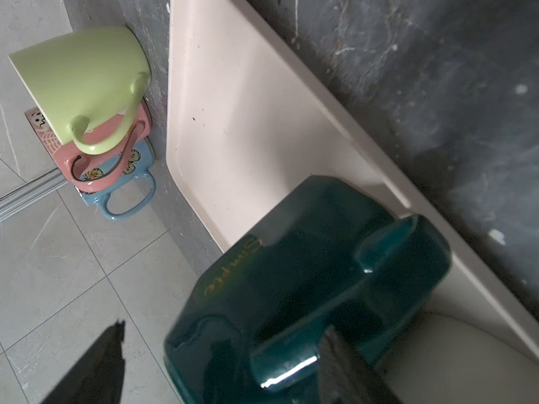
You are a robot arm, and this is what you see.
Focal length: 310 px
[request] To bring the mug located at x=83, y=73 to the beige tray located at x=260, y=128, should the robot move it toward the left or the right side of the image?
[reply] Right
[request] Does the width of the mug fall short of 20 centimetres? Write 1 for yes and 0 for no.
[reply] 1
